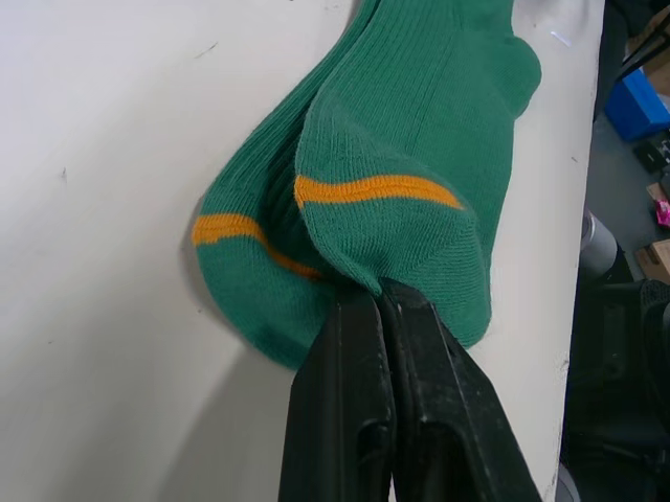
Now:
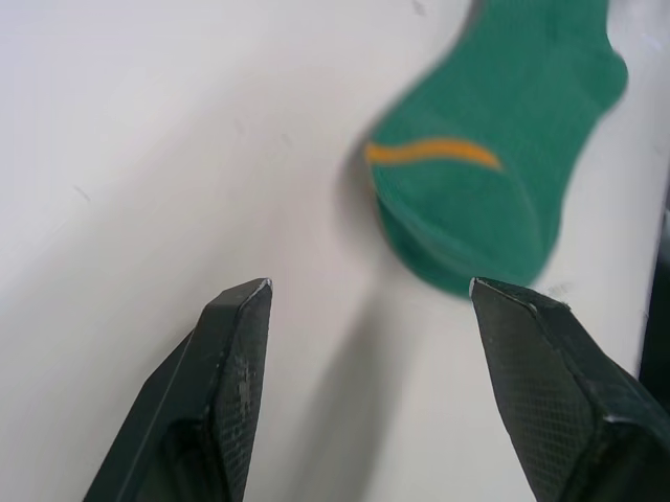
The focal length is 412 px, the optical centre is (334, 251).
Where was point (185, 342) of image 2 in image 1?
on the gripper
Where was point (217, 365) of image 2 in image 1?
on the gripper
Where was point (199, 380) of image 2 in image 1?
on the gripper
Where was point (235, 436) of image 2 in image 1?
on the gripper
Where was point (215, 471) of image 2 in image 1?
on the gripper
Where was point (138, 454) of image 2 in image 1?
on the gripper
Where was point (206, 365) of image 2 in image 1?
on the gripper
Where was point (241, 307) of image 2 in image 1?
on the gripper
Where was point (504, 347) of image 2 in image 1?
on the gripper
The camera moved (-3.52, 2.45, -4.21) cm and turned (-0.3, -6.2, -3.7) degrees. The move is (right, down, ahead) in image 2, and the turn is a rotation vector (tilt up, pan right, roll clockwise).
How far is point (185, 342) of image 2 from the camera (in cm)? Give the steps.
Same point in image 1: it moves with the camera, so can't triangulate
Depth by eye ~ 6.9 cm
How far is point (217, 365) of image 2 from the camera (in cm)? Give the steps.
Same point in image 1: it moves with the camera, so can't triangulate
Depth by eye ~ 6.3 cm
